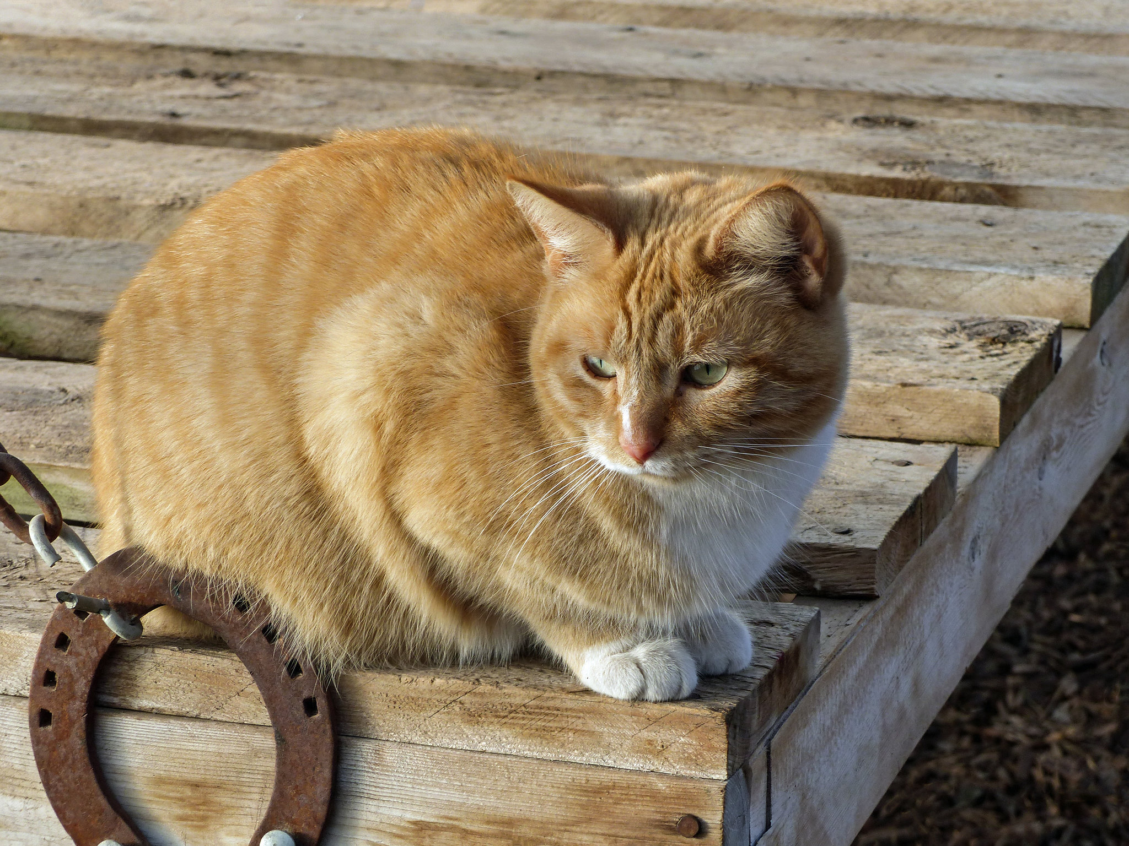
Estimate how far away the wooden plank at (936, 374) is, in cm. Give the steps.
Edges: (851, 346), (1060, 363)
Physical span ≈ 8.8 cm
Span in pixels = √((1060 − 851)² + (363 − 346)²) = 210 px
Focal length ≈ 7010 px
Distance = focal length × physical span / span in pixels = 7010 × 8.8 / 210 = 293.8 cm
